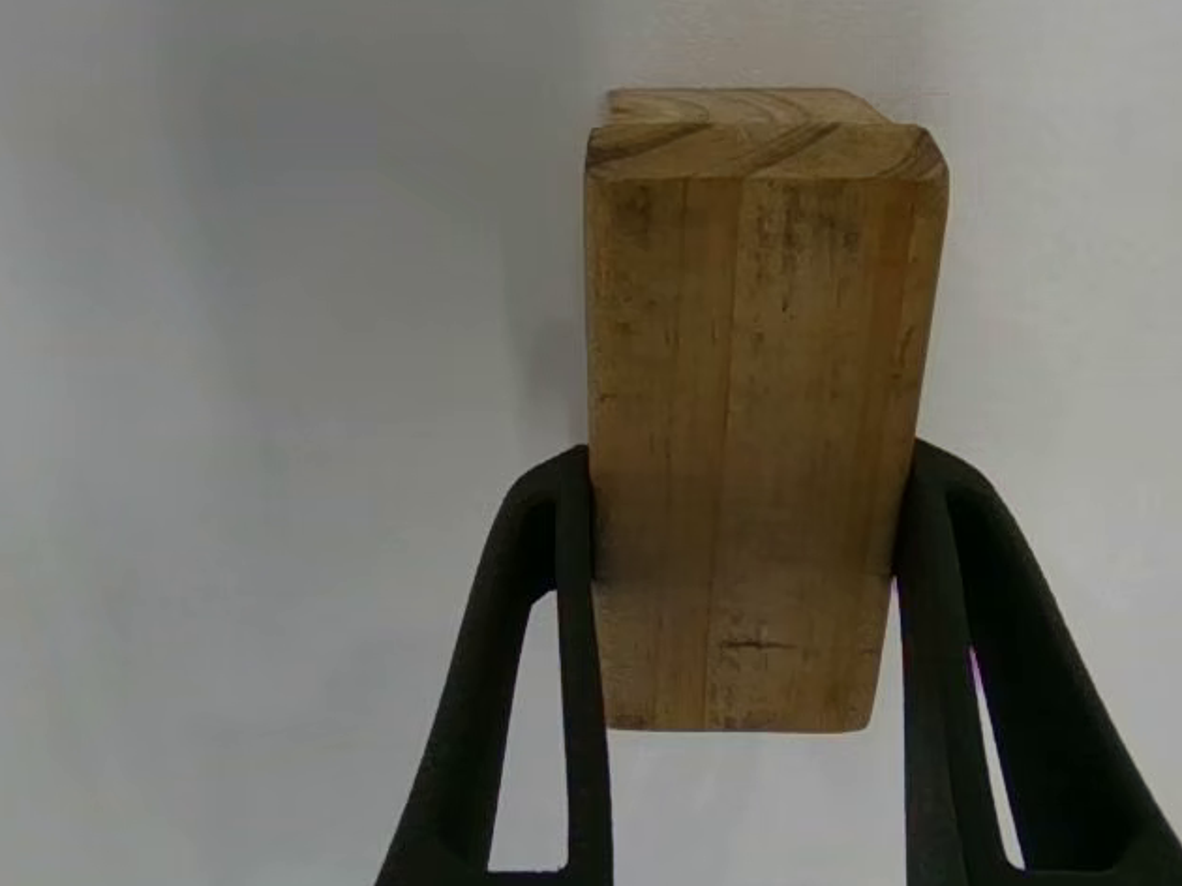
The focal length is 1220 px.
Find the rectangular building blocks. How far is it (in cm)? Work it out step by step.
Location: (755, 404)
Endpoints: (588, 411), (918, 411)
Size in the image = 918 − 588 = 330 px
Physical size ≈ 3.5 cm
Distance from the camera = focal length × physical size / size in the image = 1220 × 3.5 / 330 = 12.9 cm
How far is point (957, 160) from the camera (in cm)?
18.2
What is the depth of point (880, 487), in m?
0.13
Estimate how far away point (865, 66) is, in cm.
17.5
